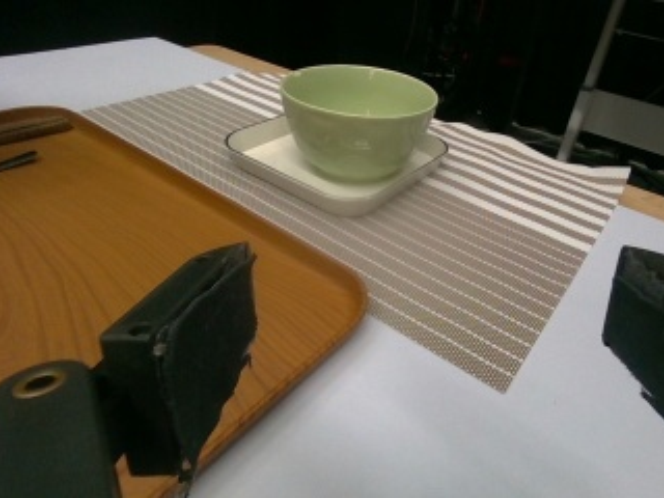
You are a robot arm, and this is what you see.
To fit around the bowl @ column 357, row 119, the fingers should spread 10 cm.
The actual distance between the bowl @ column 357, row 119 and the placemat @ column 467, row 254 is close to 12 cm.
Looking through the camera, the placemat @ column 467, row 254 is about 30 cm away.
Along the camera's viewing axis, the brown tray @ column 75, row 227 is 28 cm out.
The bowl @ column 357, row 119 appears at a camera distance of 30 cm.
